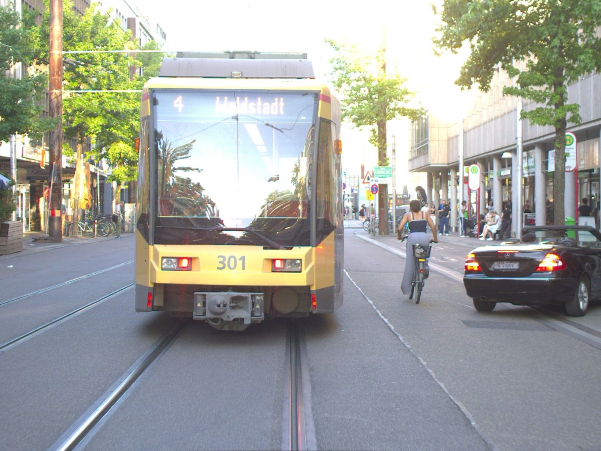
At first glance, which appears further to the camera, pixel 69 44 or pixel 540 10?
pixel 69 44

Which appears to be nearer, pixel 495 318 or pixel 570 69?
pixel 495 318

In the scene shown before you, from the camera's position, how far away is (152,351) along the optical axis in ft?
44.6

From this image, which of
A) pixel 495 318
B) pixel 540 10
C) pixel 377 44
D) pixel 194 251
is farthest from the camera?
pixel 377 44

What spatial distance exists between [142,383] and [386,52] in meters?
59.5

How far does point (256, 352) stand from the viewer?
13447mm

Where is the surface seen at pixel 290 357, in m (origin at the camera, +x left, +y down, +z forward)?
(0.10, 1.33, 13.11)

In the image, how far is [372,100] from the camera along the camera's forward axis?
2813 inches

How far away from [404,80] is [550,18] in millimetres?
45276

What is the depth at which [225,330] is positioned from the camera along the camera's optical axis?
1381cm

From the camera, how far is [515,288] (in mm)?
18729

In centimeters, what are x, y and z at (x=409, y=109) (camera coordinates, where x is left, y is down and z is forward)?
(-610, -643, 7180)

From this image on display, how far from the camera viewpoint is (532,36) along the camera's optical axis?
2561cm

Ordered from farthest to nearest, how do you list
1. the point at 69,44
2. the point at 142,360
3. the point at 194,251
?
the point at 69,44 → the point at 194,251 → the point at 142,360

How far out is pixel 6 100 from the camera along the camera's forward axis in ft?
140

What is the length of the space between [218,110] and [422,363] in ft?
12.3

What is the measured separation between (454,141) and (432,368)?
204ft

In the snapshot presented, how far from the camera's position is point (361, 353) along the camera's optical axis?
13.5 m

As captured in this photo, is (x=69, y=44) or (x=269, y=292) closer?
(x=269, y=292)

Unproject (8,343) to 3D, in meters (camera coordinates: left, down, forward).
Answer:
(3.27, 1.31, 14.34)

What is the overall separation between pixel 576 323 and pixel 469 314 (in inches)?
65.9

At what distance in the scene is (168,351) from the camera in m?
13.4

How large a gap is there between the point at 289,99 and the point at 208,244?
1.90 m
